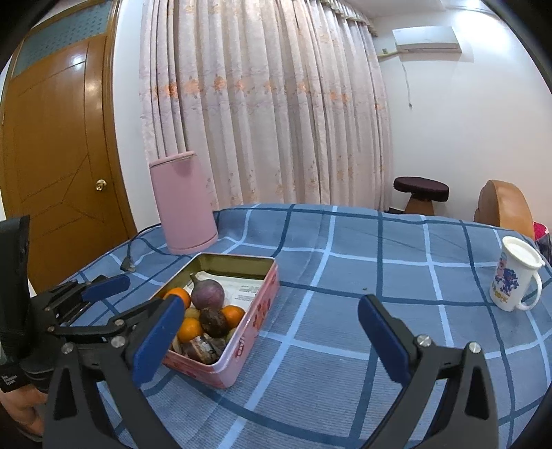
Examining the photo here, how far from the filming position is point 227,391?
174mm

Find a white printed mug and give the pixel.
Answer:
(514, 280)

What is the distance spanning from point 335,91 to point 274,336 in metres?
1.867

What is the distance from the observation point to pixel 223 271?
0.371 m

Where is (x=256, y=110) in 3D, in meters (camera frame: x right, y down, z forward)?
(-0.085, -0.793, 1.157)

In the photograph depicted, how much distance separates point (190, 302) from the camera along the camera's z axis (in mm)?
284

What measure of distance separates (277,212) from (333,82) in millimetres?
1602

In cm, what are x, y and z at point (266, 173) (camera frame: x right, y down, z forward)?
(-2.3, -40.7, 132.4)

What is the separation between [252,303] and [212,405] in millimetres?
128

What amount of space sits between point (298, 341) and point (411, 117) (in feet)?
8.728

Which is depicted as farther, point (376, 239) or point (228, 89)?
point (228, 89)

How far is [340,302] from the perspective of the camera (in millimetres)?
280

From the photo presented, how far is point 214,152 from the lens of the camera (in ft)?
3.586

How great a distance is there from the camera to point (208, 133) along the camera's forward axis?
103.5cm

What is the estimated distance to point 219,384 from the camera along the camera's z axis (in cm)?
17.3

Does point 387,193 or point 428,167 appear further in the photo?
point 387,193

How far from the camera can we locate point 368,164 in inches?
76.07

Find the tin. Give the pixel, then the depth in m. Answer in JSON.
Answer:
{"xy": [255, 311], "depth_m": 0.237}

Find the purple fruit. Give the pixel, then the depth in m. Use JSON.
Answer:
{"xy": [206, 294], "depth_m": 0.269}

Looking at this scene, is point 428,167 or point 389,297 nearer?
point 389,297
